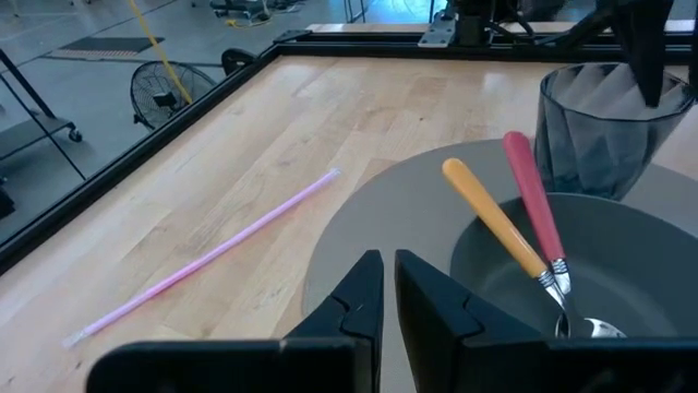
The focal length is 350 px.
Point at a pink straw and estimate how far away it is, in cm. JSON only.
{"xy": [110, 318], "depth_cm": 29.6}
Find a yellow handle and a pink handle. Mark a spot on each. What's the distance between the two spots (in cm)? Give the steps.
Yellow handle: pixel (459, 175), depth ≈ 24.5 cm
Pink handle: pixel (517, 147), depth ≈ 25.3 cm
Offset across the image ≈ 4.9 cm
Depth offset = 25.3 − 24.5 = 0.8 cm
Total distance = √(offset across the image² + depth offset²) = √(4.9² + 0.8²) = 5.0 cm
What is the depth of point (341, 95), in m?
0.54
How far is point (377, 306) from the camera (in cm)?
7.1
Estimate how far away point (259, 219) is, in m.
0.36
